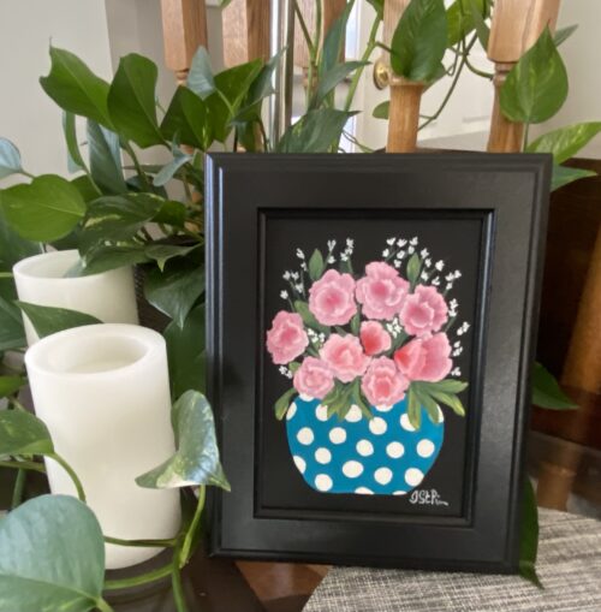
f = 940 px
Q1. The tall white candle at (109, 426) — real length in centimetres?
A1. 14.9

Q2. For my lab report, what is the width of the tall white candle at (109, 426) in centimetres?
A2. 7.4

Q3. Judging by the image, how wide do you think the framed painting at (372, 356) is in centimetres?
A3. 20.0

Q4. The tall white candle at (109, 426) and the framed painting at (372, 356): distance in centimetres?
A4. 16.6

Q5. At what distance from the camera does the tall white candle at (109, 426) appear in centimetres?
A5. 56.9

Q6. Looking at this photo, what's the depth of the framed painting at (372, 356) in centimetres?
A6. 58.6

